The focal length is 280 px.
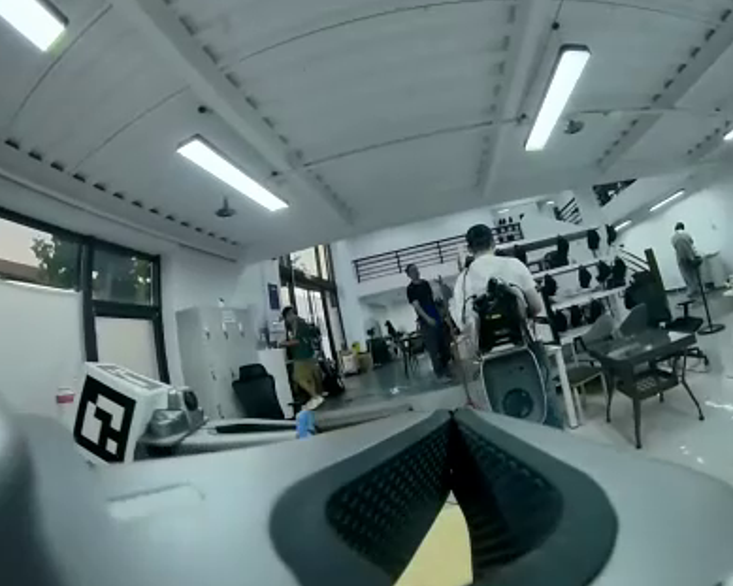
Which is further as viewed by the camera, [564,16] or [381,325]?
[381,325]

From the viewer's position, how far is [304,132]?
2.242 meters

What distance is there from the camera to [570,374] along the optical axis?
2010mm

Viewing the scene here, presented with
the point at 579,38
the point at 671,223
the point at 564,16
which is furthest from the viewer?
the point at 671,223

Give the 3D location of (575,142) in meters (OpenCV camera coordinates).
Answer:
(2.383, -1.822, 2.476)

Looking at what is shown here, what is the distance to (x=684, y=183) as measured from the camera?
2330 millimetres

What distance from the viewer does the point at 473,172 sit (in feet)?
10.437

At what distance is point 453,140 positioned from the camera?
2500mm

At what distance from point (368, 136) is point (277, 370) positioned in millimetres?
3283

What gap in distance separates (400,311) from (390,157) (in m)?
2.842

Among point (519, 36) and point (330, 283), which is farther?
point (330, 283)

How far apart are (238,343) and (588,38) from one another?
4.582 meters

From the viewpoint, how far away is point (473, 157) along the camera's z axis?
2831 mm

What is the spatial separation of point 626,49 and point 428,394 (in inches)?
165.04

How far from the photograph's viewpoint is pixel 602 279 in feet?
8.202

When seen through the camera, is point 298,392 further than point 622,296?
Yes

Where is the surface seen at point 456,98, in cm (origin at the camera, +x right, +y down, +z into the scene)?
(65.2, -159.1, 193.7)

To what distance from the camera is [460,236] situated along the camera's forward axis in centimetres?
431.5

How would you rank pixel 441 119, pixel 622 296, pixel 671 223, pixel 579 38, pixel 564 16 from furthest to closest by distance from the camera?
pixel 671 223 > pixel 622 296 > pixel 441 119 > pixel 579 38 > pixel 564 16

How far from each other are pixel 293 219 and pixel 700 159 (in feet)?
19.808

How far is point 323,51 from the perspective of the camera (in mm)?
1475

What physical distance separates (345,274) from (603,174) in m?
4.451

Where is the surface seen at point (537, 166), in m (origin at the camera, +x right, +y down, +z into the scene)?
(2.177, -1.685, 3.043)
